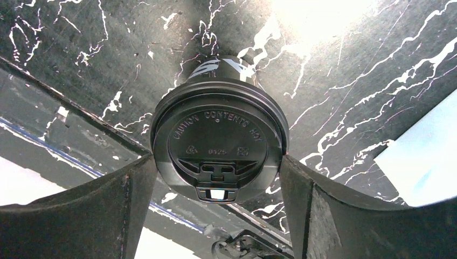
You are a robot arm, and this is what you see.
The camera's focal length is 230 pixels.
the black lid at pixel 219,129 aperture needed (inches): 3.2
